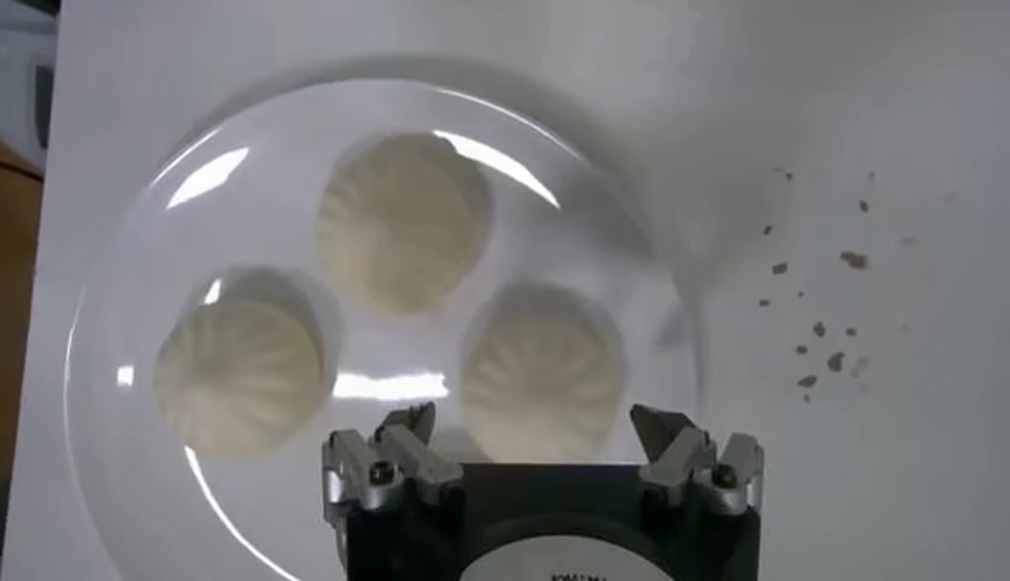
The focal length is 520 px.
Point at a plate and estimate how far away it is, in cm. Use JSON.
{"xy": [198, 520], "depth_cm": 27.6}
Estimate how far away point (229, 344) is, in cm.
23.9
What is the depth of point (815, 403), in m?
0.286
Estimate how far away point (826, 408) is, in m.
0.286
